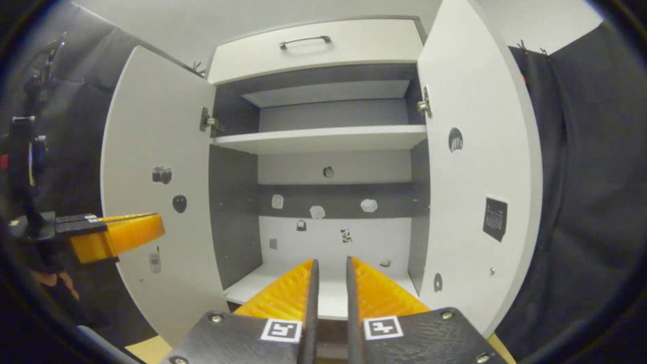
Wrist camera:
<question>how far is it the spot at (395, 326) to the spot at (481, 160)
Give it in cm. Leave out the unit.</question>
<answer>20.5</answer>
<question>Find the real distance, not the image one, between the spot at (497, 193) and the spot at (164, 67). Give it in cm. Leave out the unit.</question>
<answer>50.9</answer>
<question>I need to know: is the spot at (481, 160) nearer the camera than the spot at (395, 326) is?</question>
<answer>no</answer>
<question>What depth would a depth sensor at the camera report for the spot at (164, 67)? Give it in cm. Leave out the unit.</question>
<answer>25.6</answer>
